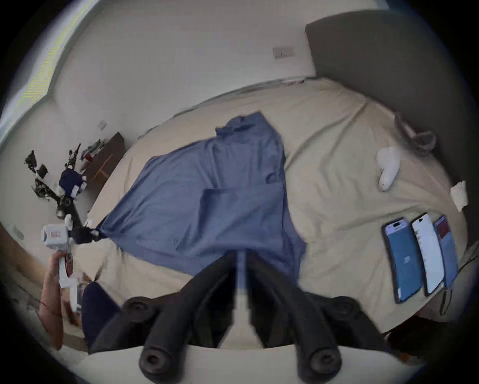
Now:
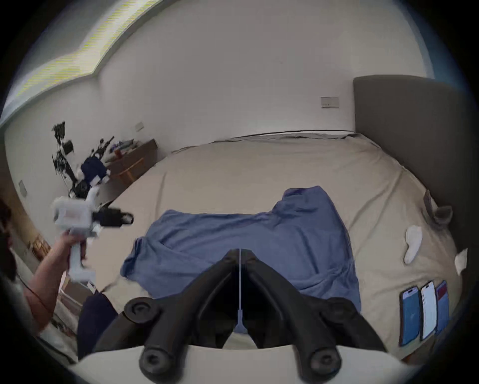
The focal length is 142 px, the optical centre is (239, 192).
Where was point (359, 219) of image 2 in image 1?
[309, 146]
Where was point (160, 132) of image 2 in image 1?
[123, 124]
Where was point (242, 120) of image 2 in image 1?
[196, 88]
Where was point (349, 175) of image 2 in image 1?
[301, 111]
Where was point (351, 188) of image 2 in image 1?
[302, 121]
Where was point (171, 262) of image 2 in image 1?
[134, 230]
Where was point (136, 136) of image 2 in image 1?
[101, 135]
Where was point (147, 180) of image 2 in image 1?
[118, 171]
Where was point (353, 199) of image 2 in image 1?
[303, 131]
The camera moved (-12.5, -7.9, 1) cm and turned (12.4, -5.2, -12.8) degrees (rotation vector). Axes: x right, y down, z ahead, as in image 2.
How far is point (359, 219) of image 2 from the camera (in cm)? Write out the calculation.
In image 1: (309, 146)
Lens distortion: too large to triangulate
Estimated depth ≈ 32.2 cm
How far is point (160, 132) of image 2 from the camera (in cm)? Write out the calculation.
In image 1: (123, 124)
Lens distortion: too large to triangulate
Estimated depth ≈ 149.9 cm
